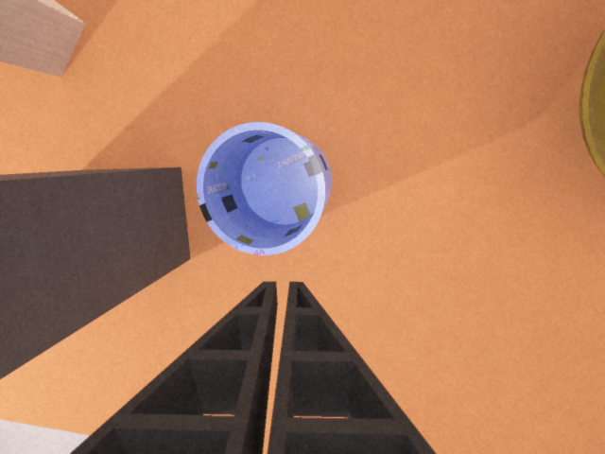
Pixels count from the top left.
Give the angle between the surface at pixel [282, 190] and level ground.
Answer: 0 degrees
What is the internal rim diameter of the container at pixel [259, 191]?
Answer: 51 millimeters
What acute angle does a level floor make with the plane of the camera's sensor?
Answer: 15 degrees
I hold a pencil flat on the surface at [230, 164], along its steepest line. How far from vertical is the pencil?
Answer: 1 degree
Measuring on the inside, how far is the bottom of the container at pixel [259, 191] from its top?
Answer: 48 millimeters
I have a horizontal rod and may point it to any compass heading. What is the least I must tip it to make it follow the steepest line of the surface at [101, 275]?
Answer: 90 degrees
